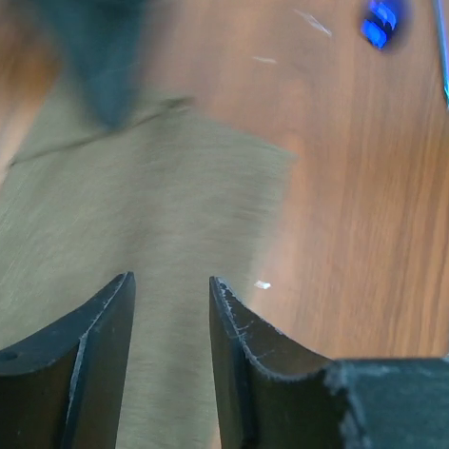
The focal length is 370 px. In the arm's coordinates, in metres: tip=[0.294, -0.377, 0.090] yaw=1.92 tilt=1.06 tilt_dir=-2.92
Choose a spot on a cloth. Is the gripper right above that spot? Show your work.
Cloth: pixel (169, 199)
Where the gripper would land: (147, 289)
Offset right in the image ~ 0.013 m
Offset up in the image ~ 0.057 m
Image right, in the arm's axes = (cos(yaw), sin(yaw)) = (cos(1.92), sin(1.92)) = (-0.342, 0.940)
Image up, in the arm's axes = (-sin(yaw), cos(yaw)) = (-0.940, -0.342)
Move = offset right * image right + offset up * image up = 0.013 * (-0.342, 0.940) + 0.057 * (-0.940, -0.342) = (-0.058, -0.007) m
New position = tip + move = (0.294, -0.377) + (-0.058, -0.007) = (0.236, -0.384) m
Length of the move = sqrt((-0.058)**2 + (-0.007)**2) = 0.058 m
Lined up (within 0.02 m)? 0.058 >= 0.02, so no
